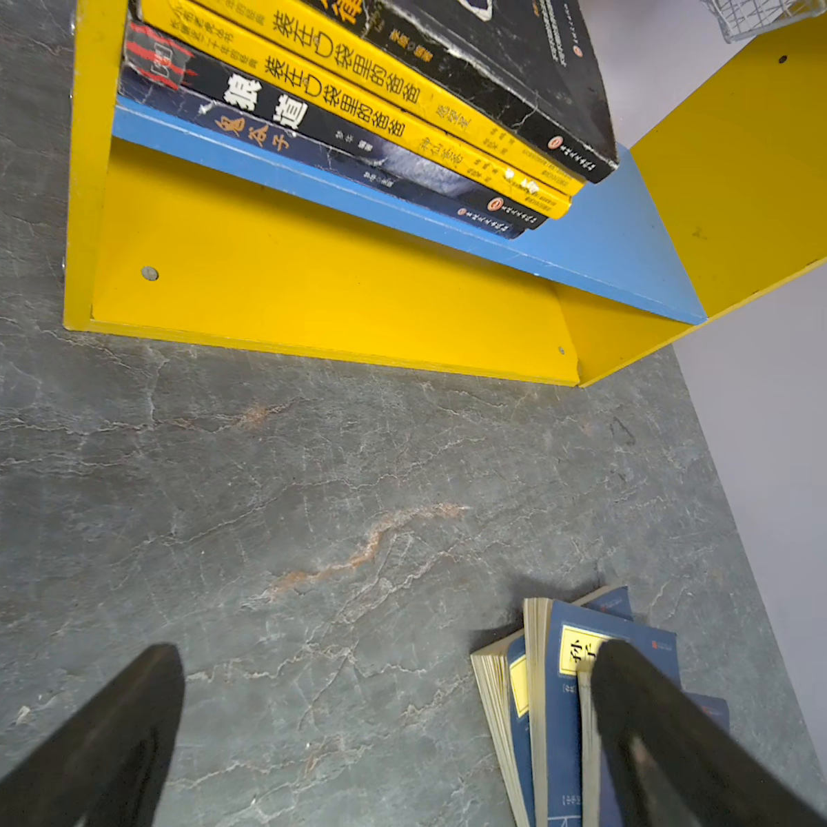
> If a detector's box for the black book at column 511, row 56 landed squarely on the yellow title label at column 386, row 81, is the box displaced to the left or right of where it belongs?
left
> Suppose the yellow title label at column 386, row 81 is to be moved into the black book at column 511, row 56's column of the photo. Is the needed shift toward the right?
yes
